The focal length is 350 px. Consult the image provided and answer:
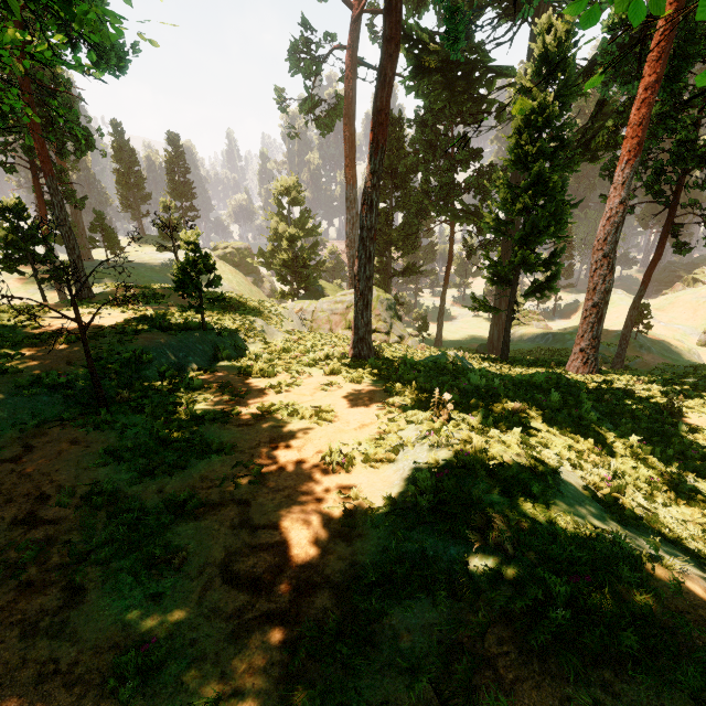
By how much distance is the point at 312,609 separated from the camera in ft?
12.7

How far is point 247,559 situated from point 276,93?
145 feet

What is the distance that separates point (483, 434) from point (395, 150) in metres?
37.2

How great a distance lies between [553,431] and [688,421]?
7714 mm

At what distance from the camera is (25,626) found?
11.8 feet

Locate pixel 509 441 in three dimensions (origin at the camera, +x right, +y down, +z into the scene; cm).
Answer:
(253, 144, 572)

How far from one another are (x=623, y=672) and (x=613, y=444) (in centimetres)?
594

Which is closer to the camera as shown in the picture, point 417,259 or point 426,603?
point 426,603

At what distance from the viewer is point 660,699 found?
8.42 feet

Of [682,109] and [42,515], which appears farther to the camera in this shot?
[682,109]

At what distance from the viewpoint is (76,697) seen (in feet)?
9.97

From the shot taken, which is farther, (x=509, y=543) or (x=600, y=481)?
(x=600, y=481)

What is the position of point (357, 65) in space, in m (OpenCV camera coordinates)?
(0.49, -28.31, 34.78)

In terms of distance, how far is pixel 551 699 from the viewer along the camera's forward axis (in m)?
2.71

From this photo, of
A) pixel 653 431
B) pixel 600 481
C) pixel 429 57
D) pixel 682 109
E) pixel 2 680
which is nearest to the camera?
pixel 2 680

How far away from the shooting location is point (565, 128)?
16.4m

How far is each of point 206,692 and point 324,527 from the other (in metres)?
2.19

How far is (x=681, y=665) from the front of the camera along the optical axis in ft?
8.65

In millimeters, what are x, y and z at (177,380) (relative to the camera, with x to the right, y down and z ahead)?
(-5385, 827, 10805)

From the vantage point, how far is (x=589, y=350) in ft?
53.6

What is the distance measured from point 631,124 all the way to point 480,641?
736 inches

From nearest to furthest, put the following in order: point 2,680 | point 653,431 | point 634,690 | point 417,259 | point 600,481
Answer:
1. point 634,690
2. point 2,680
3. point 600,481
4. point 653,431
5. point 417,259

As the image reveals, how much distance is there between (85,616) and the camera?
3.71m
